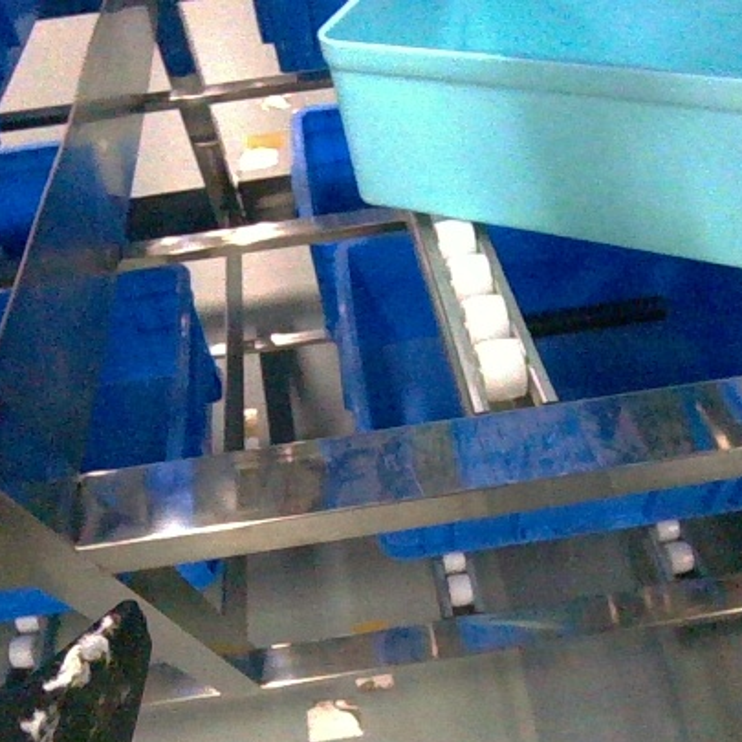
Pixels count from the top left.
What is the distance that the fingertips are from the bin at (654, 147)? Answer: 34.0 centimetres
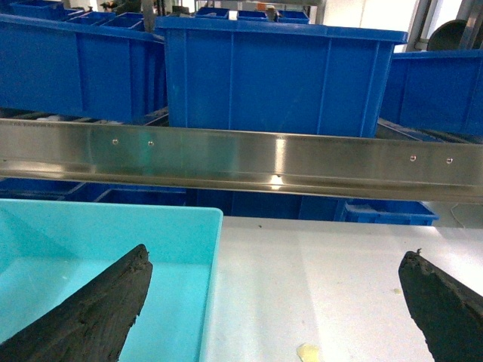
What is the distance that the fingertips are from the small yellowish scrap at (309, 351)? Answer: 31.4 centimetres
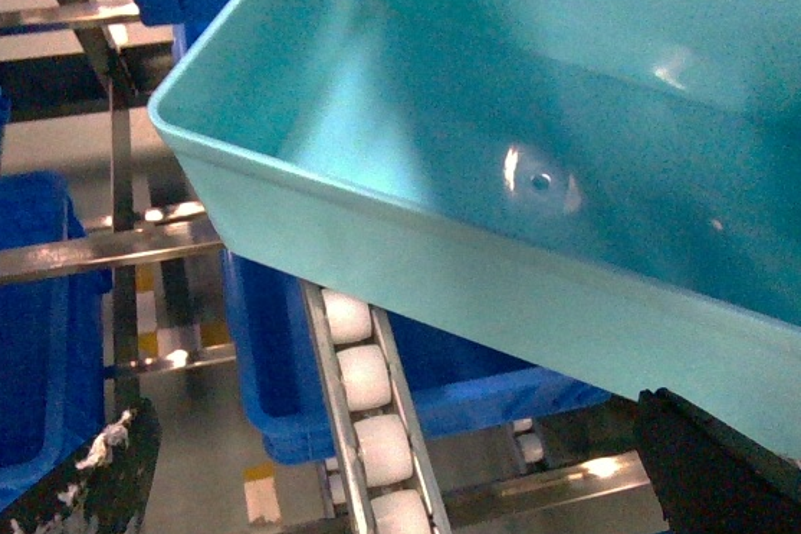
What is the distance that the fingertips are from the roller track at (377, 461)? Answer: 16.2 centimetres
